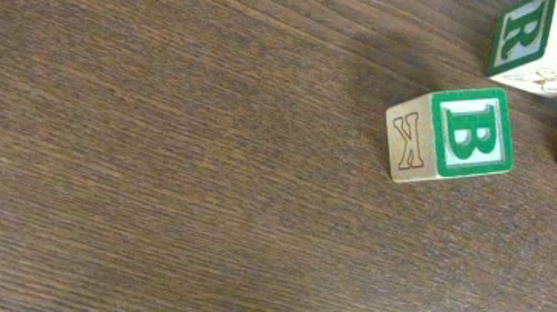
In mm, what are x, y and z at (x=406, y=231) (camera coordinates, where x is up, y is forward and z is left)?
(-31, 207, -51)

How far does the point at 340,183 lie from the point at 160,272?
0.256 ft

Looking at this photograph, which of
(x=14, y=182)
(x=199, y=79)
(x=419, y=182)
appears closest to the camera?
(x=14, y=182)

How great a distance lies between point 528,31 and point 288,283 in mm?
133

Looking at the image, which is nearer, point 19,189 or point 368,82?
point 19,189

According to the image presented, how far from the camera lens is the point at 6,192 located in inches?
6.49

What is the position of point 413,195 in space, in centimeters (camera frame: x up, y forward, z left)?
(-1.7, 21.0, -5.3)

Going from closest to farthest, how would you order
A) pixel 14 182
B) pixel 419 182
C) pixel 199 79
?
1. pixel 14 182
2. pixel 199 79
3. pixel 419 182

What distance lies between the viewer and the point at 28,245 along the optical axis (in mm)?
165

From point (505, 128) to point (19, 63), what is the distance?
0.571 feet

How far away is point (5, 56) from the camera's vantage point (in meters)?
0.170

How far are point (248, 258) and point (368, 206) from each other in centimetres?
5.3

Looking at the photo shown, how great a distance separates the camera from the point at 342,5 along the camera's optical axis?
210 millimetres

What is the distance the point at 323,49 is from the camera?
0.205m

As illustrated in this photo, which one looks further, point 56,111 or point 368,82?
point 368,82

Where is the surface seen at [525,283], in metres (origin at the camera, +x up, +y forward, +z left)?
(-0.054, 0.220, -0.103)

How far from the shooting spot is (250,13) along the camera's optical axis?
19.8cm

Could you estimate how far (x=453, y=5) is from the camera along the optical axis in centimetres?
22.4

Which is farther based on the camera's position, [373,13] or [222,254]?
[373,13]

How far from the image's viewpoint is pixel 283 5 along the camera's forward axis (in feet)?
0.664

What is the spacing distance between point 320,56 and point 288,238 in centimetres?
7.3

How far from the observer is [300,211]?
19.5cm

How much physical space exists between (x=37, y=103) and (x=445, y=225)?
0.166m
